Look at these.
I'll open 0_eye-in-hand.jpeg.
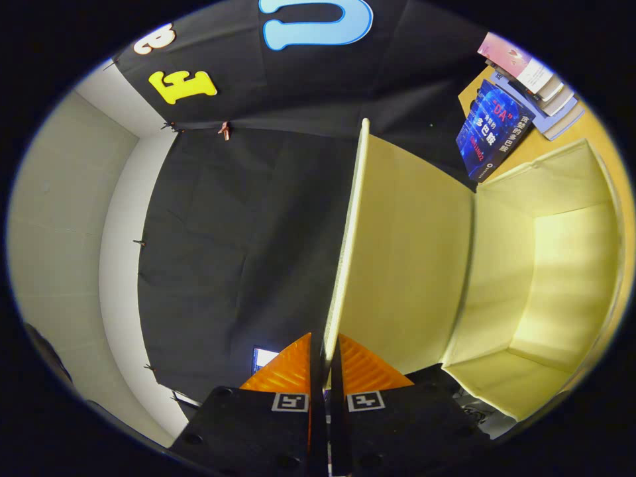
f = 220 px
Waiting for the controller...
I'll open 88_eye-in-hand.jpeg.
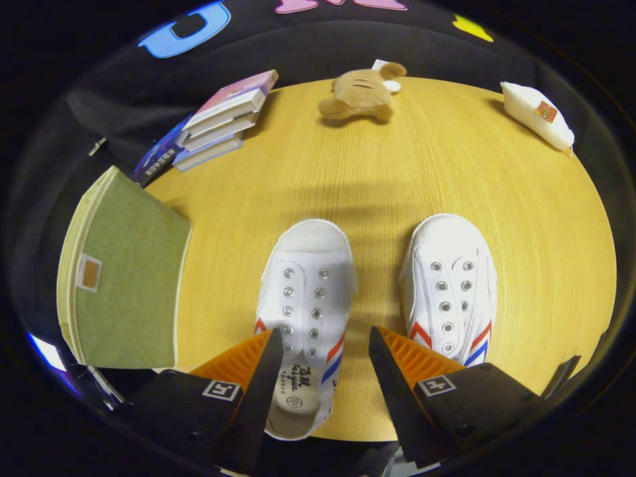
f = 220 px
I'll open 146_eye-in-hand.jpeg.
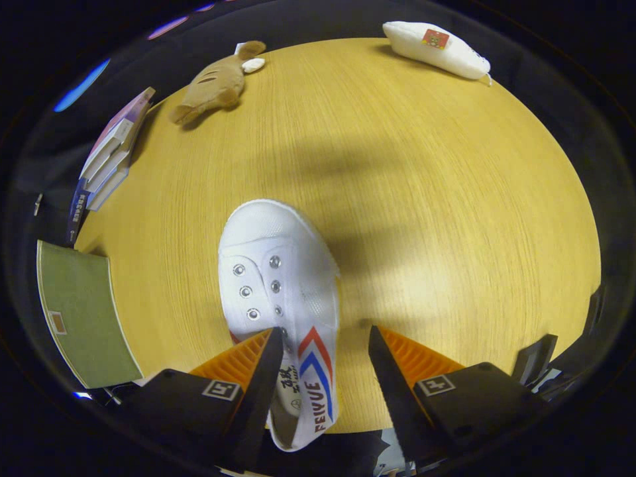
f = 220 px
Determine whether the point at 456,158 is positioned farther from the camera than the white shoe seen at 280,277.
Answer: Yes
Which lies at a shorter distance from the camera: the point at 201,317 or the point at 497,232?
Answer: point at 497,232
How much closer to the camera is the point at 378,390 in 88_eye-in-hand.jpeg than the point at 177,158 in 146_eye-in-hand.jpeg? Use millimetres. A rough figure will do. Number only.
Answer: 93
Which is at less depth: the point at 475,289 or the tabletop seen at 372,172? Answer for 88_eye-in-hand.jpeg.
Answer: point at 475,289
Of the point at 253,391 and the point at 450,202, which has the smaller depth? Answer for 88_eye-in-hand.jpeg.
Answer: point at 253,391
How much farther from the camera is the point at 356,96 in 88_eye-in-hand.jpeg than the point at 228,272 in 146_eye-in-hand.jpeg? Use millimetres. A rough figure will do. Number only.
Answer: 117
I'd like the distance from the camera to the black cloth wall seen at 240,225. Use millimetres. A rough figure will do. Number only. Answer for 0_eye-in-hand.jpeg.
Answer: 877
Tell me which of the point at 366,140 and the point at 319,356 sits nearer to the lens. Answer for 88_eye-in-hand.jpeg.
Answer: point at 319,356
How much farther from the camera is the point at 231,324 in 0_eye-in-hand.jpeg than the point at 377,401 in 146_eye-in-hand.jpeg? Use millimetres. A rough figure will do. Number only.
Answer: 726
